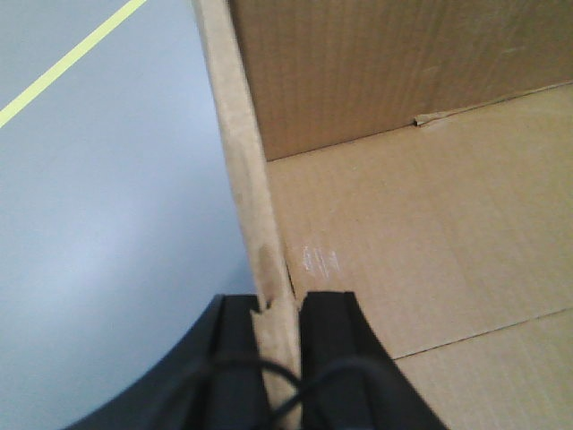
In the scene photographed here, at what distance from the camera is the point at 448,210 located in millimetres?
305

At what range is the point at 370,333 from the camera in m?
0.089

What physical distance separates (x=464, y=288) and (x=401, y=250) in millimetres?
44

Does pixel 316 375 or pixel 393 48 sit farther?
pixel 393 48

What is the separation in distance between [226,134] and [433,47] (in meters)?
0.212

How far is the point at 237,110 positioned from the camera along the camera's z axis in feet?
0.298

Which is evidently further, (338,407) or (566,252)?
(566,252)

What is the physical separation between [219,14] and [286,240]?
0.702 feet

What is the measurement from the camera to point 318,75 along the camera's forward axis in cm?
25.8

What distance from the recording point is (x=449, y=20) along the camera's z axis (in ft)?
0.797

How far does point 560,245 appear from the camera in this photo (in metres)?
0.290

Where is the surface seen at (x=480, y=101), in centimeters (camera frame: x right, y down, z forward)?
(14.9, -6.8, 32.3)

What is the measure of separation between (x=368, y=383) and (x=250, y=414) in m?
0.020

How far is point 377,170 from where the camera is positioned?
0.317 m

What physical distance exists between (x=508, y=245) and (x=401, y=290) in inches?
3.08

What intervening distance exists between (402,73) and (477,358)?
0.178 m

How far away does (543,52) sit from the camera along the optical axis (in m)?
0.284

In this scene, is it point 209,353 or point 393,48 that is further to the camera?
point 393,48

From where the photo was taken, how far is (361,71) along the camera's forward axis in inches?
10.37

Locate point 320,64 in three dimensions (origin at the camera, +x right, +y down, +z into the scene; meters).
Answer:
(0.025, -0.074, 0.249)

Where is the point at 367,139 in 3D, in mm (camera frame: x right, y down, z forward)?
(68, -42, 327)
